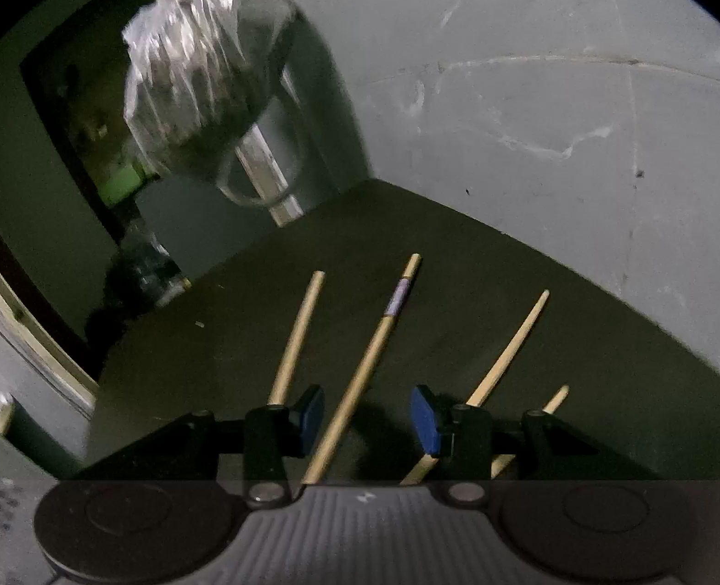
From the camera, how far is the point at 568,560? 3.1 cm
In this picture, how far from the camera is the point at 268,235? 44.3 cm
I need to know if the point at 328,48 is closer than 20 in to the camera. yes
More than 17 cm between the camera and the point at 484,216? yes
